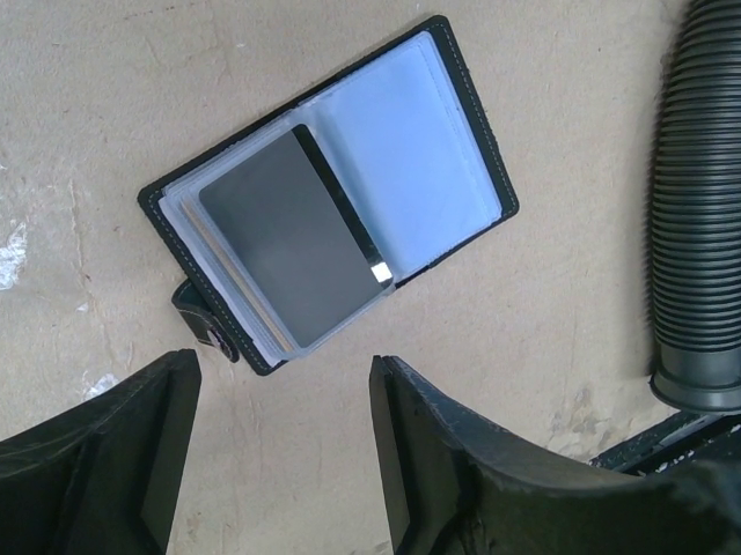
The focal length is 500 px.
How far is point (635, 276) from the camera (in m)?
0.303
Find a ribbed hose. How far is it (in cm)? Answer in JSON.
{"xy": [723, 80], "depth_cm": 24.2}
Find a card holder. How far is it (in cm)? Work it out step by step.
Position in the image: (351, 190)
Edges: (174, 301), (484, 117)
Size in pixels = sqrt((484 - 174)^2 + (301 - 117)^2) = 360 px
Actual size ≈ 16.9 cm
Distance from the camera = focal length * actual size / size in pixels = 500 * 16.9 / 360 = 23.5 cm
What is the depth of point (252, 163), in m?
0.207
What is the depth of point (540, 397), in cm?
30.6
